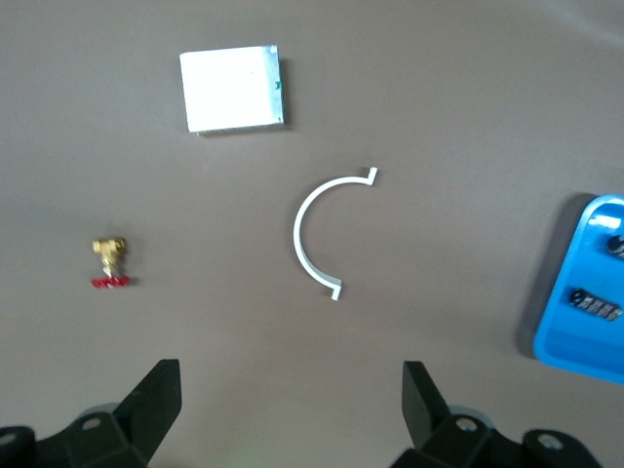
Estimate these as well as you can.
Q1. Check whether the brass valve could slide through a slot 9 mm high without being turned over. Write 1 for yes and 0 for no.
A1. 0

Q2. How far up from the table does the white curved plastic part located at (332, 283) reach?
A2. 26 mm.

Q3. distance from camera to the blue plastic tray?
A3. 584 mm.

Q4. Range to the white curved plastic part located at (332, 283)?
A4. 560 mm.

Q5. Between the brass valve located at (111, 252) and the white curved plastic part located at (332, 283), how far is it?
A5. 332 mm.

